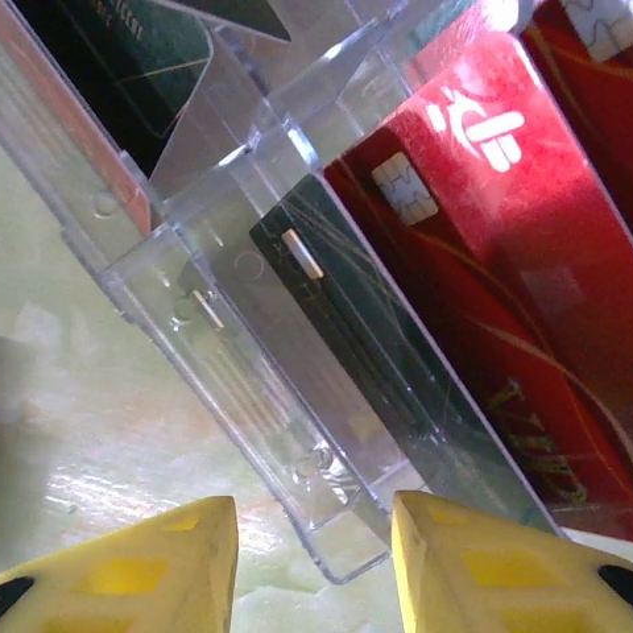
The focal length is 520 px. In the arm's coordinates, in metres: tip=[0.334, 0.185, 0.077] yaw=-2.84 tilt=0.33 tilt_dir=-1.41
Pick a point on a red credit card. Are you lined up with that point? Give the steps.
Red credit card: pixel (511, 251)
Where the gripper would land: (303, 416)
Error right in the picture ~ 0.027 m
Error up in the picture ~ 0.047 m
Picture right, in the arm's axes = (cos(yaw), sin(yaw)) = (cos(-2.84), sin(-2.84)) = (-0.955, -0.297)
Picture up, in the arm's axes = (-sin(yaw), cos(yaw)) = (0.297, -0.955)
Move = error right * picture right + error up * picture up = 0.027 * (-0.955, -0.297) + 0.047 * (0.297, -0.955) = (-0.012, -0.053) m
New position = tip + move = (0.334, 0.185) + (-0.012, -0.053) = (0.322, 0.132) m
Distance to move = sqrt((-0.012)**2 + (-0.053)**2) = 0.054 m
Lined up (within 0.02 m)? 0.054 >= 0.02, so no
